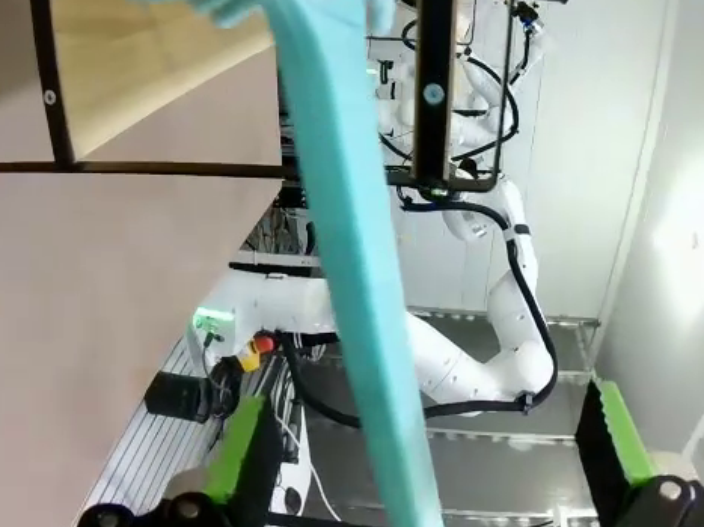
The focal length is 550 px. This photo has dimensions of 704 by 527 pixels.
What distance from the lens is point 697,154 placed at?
278.0 cm

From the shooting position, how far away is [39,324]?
0.434 m

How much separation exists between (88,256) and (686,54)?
3588 mm

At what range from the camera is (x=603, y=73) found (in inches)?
127.28

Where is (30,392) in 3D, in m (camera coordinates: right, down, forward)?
(-0.287, 0.114, 0.419)

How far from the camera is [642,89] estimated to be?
3.218 metres

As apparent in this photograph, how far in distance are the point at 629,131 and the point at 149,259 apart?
12.017 ft

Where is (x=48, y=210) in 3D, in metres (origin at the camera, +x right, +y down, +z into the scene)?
(-0.271, -0.046, 0.435)

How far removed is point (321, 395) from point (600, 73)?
3.026 metres

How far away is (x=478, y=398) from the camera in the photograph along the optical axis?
98.0cm

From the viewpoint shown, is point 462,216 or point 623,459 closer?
point 623,459

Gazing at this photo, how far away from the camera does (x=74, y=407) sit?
48.5 cm

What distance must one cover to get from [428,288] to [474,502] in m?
1.832

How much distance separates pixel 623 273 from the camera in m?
3.969

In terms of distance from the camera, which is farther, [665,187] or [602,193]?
[602,193]

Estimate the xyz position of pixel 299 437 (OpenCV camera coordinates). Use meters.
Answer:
(-0.153, 0.489, 1.485)

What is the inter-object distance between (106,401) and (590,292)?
171.91 inches

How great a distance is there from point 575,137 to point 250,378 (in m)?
3.094

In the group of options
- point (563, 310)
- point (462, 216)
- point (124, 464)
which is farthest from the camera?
point (563, 310)

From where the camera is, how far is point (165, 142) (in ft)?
2.074

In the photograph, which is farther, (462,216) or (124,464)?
(462,216)

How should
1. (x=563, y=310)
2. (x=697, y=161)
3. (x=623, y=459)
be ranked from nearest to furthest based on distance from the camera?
1. (x=623, y=459)
2. (x=697, y=161)
3. (x=563, y=310)

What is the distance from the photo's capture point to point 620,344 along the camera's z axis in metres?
3.831
